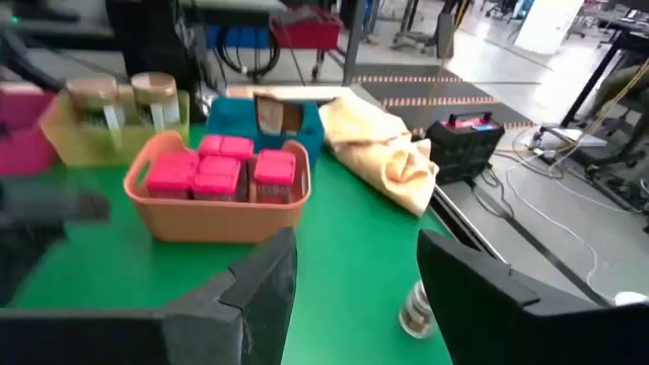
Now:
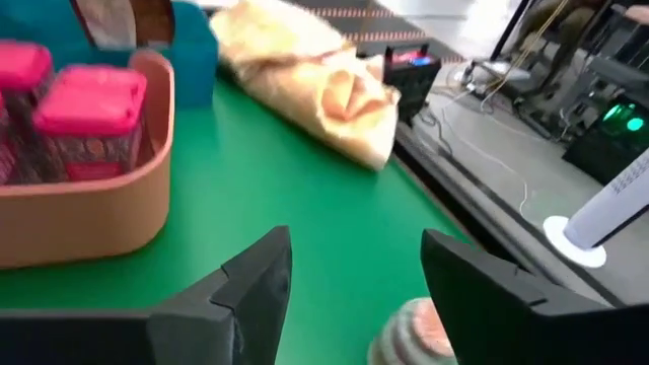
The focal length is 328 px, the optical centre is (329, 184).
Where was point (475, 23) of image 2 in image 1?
[548, 89]
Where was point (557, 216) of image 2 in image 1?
[633, 292]
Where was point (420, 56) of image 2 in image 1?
[483, 123]
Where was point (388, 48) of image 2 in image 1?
[452, 115]
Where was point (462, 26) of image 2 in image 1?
[534, 92]
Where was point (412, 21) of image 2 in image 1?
[481, 87]
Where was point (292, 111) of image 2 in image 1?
[366, 175]
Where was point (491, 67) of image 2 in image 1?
[561, 133]
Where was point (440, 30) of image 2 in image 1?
[510, 96]
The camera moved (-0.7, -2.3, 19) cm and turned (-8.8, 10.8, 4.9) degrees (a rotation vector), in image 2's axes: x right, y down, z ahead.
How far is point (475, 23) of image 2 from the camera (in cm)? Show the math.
Same point in image 1: (548, 89)
Lens distortion: small
Without the rotation = (548, 89) rotated by (8.8, -10.8, -4.9) degrees = (467, 28)
Disparity in x = 467 - 475 = -8 px, too small to triangulate
Depth by eye: about 398.4 cm
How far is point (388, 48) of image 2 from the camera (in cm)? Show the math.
Same point in image 1: (452, 115)
Lens distortion: small
Without the rotation = (452, 115) rotated by (8.8, -10.8, -4.9) degrees = (381, 57)
Disparity in y = 57 - 48 = 9 px, too small to triangulate
Depth by eye: about 171.7 cm
